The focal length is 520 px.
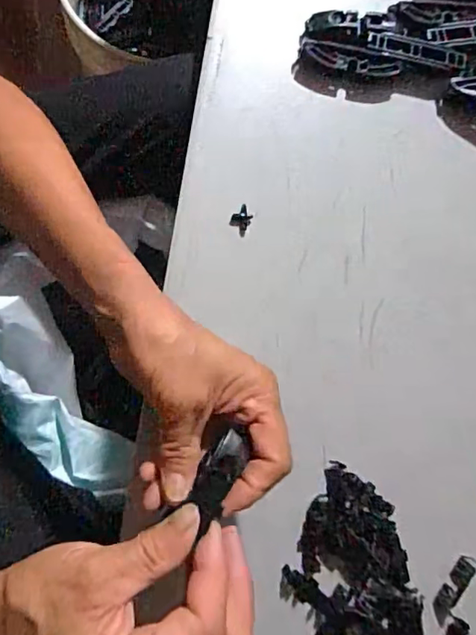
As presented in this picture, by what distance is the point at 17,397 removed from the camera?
0.492 m

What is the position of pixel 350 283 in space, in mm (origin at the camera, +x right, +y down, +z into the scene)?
(75, -28, 378)

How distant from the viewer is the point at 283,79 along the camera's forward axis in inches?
15.18

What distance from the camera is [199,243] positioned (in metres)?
0.366

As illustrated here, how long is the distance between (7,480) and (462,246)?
442mm

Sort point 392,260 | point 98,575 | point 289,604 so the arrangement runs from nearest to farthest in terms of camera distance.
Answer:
point 98,575
point 289,604
point 392,260

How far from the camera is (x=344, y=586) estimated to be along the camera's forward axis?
13.87 inches

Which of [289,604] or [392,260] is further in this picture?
[392,260]

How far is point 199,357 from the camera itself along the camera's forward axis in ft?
0.934

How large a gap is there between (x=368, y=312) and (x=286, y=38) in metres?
0.227

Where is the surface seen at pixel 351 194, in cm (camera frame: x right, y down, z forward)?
(7.9, -9.4, 38.1)

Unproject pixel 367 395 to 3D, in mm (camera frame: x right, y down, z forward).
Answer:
(82, 46, 373)

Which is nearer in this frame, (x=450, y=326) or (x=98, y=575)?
(x=98, y=575)

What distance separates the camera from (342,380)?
0.373 metres

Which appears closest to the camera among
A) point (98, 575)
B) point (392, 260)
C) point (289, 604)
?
point (98, 575)

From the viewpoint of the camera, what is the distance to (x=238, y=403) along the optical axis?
0.950 feet

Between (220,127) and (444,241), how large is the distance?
7.23 inches

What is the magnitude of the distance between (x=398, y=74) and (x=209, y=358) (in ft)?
0.885

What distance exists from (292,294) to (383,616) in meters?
0.199

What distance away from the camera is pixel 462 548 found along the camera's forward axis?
1.207 feet

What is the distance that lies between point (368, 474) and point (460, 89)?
11.21 inches

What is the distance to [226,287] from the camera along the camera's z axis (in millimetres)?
370

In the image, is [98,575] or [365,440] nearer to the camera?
[98,575]
